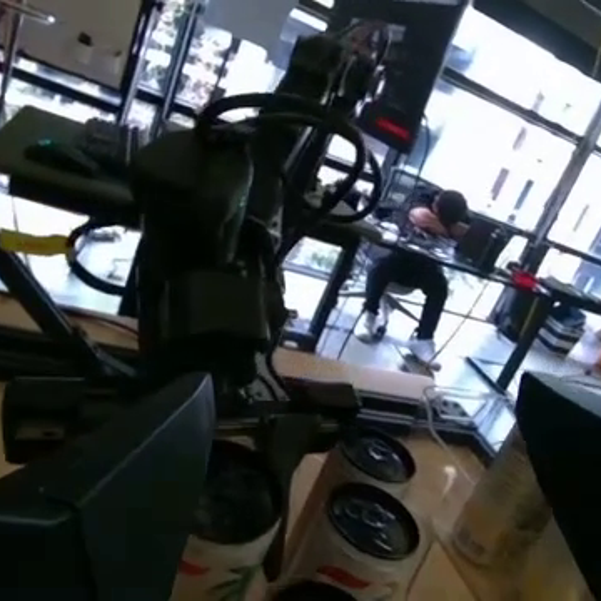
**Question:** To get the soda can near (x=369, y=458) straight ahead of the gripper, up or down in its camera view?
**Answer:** down

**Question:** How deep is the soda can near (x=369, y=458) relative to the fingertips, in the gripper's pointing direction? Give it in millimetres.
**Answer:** 186

